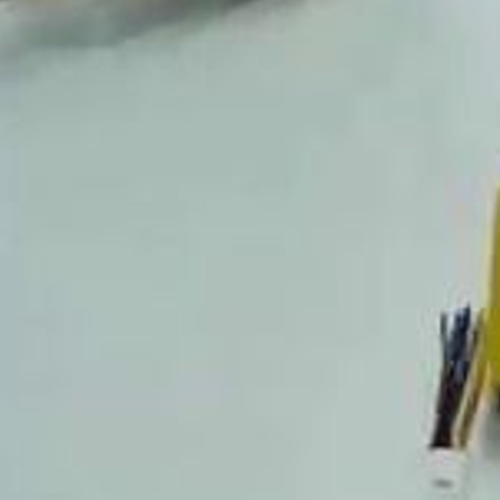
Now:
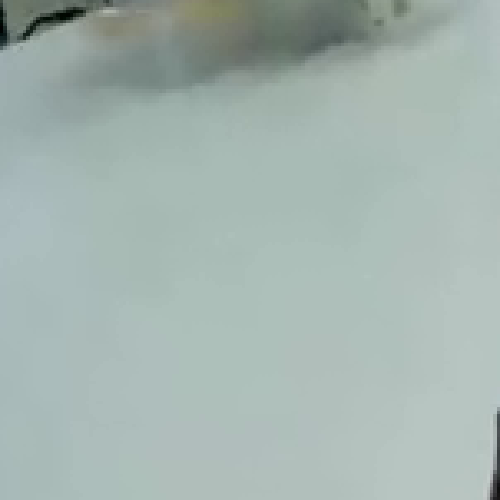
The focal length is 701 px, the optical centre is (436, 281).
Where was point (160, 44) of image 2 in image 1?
[87, 3]
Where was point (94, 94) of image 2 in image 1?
[22, 60]
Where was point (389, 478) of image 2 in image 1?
[322, 399]
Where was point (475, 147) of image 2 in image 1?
[411, 75]
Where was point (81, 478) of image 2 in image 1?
out of view
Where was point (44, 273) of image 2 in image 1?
out of view
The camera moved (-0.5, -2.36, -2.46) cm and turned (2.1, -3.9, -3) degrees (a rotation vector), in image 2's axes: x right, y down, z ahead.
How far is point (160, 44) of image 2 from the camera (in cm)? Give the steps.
Same point in image 1: (87, 3)
Lens distortion: too large to triangulate
Depth by eye ≈ 61.8 cm
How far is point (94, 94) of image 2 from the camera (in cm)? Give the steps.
Same point in image 1: (22, 60)
Lens distortion: too large to triangulate
Depth by eye ≈ 60.7 cm
